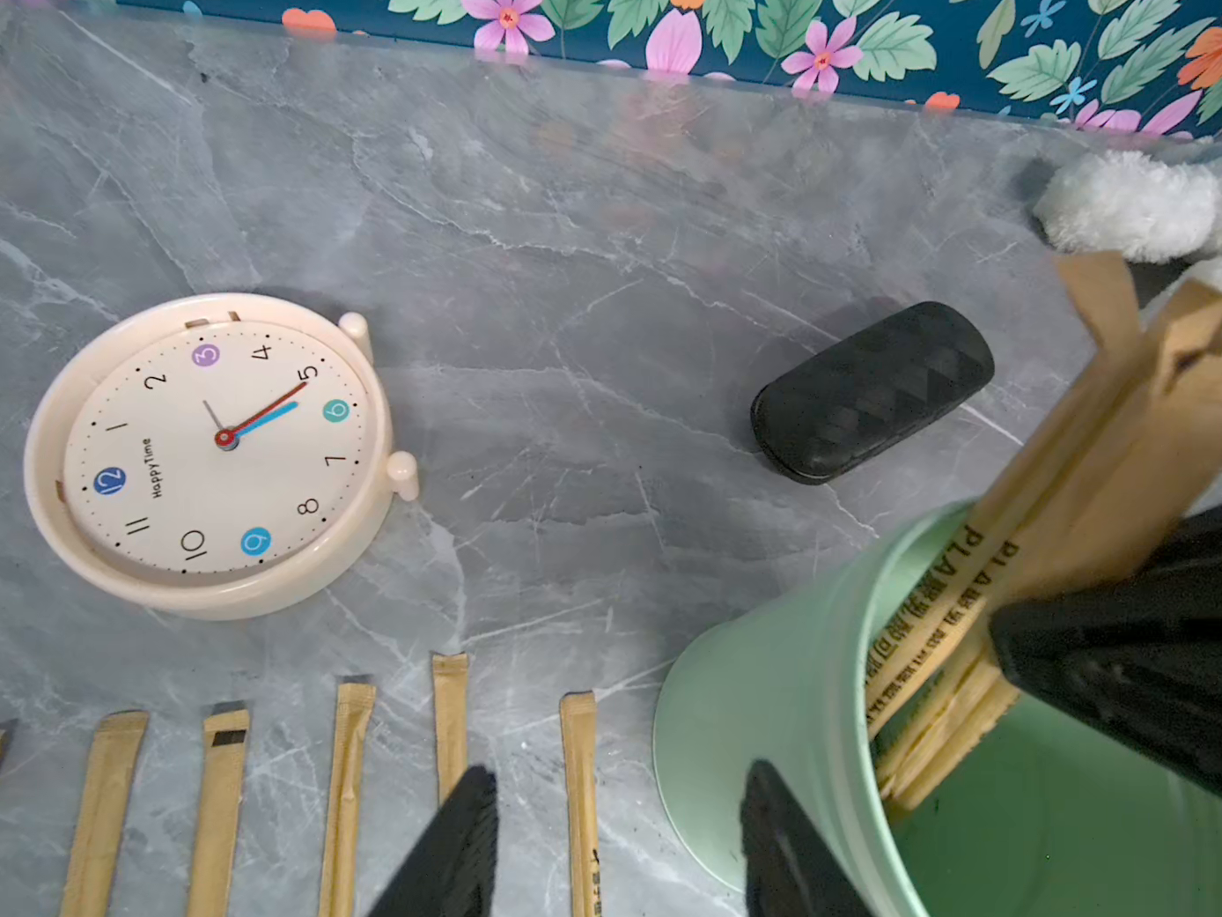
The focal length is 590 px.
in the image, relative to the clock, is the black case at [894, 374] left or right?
right
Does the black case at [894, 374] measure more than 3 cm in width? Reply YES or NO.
YES
